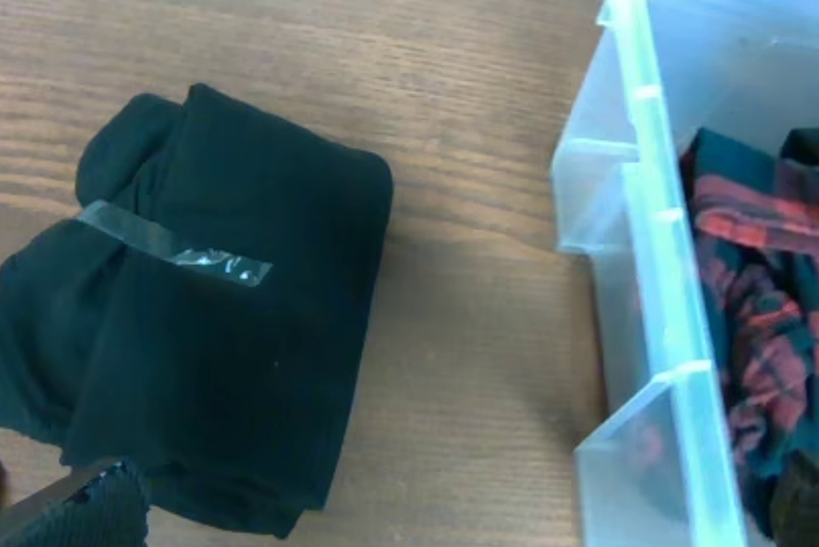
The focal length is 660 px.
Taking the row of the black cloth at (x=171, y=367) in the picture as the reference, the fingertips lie below it.
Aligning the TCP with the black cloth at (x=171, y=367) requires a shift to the left.
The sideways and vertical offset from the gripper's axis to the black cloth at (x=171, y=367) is 0.101 m left and 0.073 m down.
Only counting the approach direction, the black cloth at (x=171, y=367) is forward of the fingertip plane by 0.129 m.
